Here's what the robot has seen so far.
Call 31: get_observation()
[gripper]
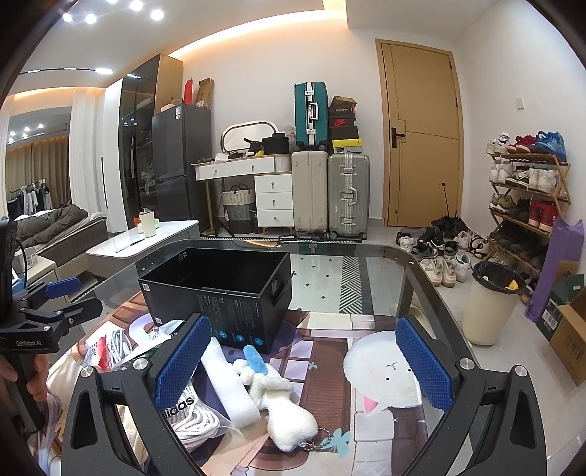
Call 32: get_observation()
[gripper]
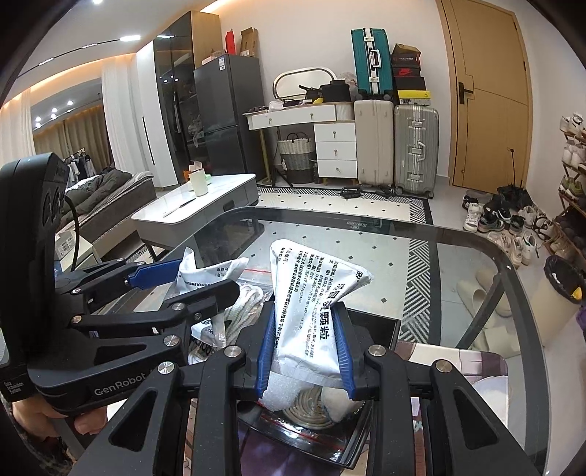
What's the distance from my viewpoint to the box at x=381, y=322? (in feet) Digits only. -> 0.5
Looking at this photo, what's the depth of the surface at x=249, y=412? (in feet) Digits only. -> 0.5
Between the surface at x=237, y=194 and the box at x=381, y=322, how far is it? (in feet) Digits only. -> 3.5
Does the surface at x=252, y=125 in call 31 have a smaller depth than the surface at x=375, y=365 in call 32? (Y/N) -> N
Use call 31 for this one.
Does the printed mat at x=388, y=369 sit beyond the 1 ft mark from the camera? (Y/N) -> N
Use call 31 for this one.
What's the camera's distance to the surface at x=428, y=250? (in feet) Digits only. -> 4.7
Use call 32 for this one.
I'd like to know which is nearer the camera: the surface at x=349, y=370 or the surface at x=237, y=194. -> surface at x=349, y=370
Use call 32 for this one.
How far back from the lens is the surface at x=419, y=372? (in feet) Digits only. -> 0.2
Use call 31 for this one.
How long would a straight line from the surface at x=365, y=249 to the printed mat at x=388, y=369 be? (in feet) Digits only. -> 1.3
